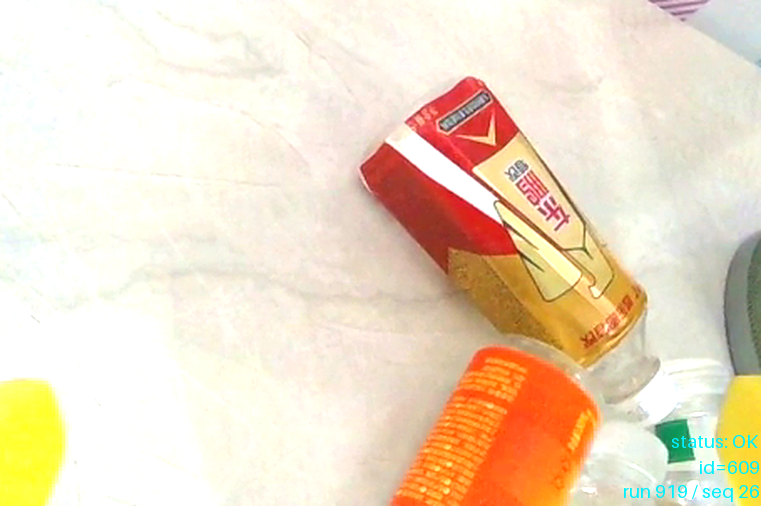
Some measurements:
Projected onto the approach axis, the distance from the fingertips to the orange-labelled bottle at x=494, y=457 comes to 0.102 m.
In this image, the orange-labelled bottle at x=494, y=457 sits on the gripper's right.
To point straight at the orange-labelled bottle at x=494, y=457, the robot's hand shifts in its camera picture down.
